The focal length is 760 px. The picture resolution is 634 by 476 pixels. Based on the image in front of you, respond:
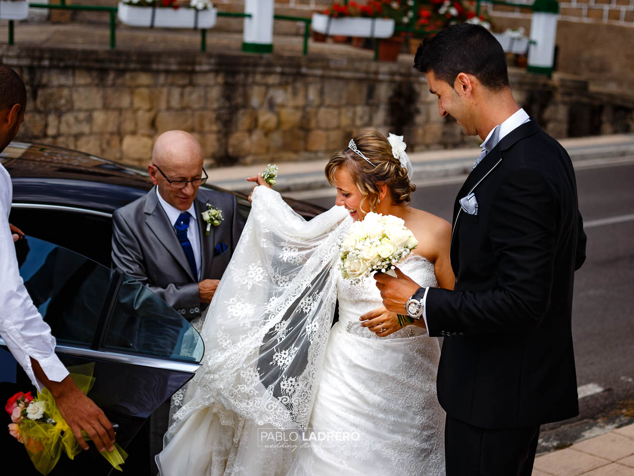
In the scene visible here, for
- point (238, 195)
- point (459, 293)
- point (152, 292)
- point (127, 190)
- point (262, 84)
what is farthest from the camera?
point (262, 84)

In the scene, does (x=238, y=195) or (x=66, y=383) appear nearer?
(x=66, y=383)

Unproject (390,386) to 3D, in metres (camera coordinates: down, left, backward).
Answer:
(0.60, -0.29, -3.07)

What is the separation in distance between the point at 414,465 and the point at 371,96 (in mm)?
11345

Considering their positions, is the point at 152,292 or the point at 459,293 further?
the point at 152,292

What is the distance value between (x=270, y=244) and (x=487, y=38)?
1340mm

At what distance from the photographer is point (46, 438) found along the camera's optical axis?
2555 mm

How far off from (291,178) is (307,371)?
28.2 feet

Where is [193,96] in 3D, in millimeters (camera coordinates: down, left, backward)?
(-2224, 1950, -12000)

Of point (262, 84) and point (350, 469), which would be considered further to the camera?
point (262, 84)

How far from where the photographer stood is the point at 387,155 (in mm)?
3255

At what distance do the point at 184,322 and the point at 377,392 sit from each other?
82 centimetres

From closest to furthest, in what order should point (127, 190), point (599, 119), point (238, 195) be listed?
1. point (127, 190)
2. point (238, 195)
3. point (599, 119)

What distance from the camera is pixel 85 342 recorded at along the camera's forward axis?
278 centimetres

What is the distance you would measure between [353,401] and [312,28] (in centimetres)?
1528

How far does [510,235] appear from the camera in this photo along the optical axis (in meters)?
2.30

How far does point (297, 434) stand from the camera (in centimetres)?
307

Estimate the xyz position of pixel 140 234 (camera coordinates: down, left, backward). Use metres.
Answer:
(-0.02, 0.85, -3.67)

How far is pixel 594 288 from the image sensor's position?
7.36 m

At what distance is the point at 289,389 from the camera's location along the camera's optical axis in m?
3.07

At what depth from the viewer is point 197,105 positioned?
12055 mm

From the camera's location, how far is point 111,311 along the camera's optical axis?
282 cm

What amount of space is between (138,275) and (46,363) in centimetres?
121
